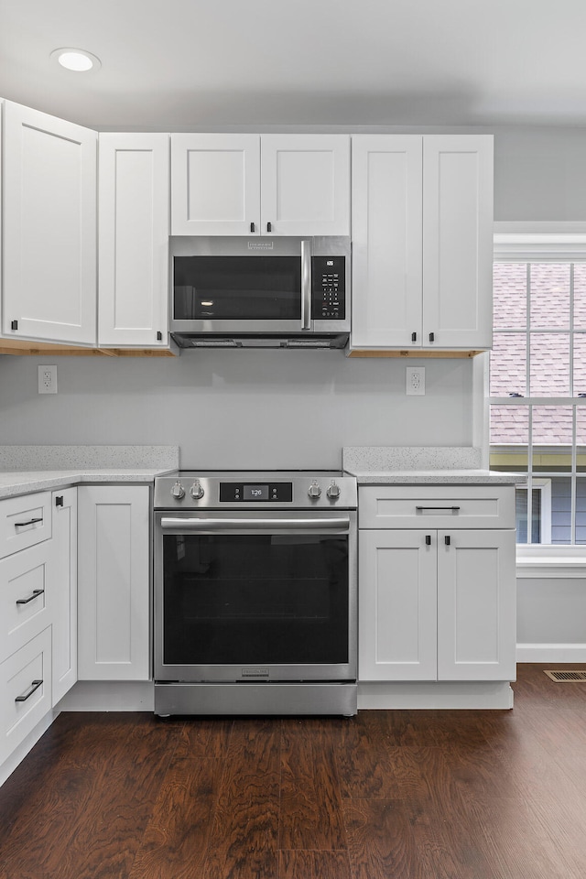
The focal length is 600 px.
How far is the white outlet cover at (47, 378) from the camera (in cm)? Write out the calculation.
Endpoints: (47, 365), (47, 394)
Real size ≈ 14.1 cm
Size in the image = 394 - 365 = 29 px
Distance = focal length × real size / size in the image = 600 × 14.1 / 29 = 291.7 cm
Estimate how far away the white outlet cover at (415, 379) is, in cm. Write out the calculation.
Endpoints: (415, 366), (415, 396)
Real size ≈ 14.1 cm
Size in the image = 396 - 366 = 30 px
Distance = focal length × real size / size in the image = 600 × 14.1 / 30 = 282.0 cm
